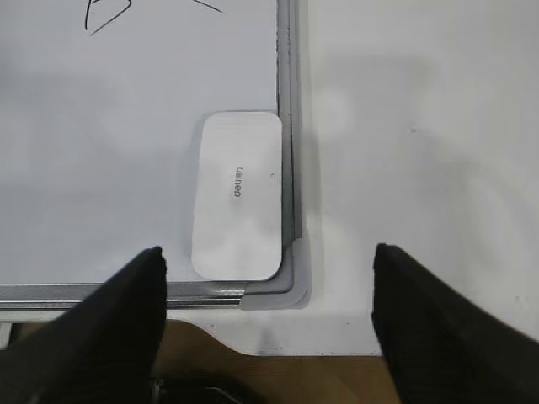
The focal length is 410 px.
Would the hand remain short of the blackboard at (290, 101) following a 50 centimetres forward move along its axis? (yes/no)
no
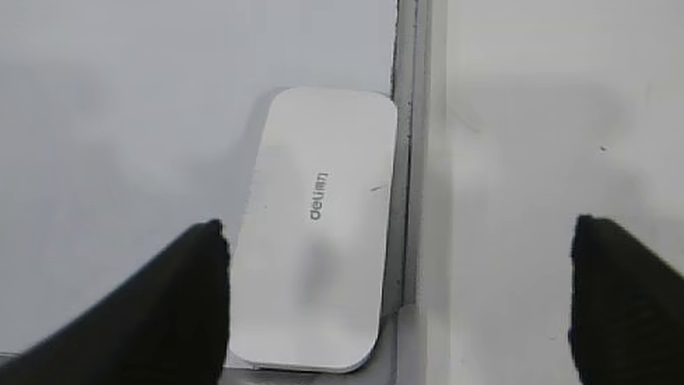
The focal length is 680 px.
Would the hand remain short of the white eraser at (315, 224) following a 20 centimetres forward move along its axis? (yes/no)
no
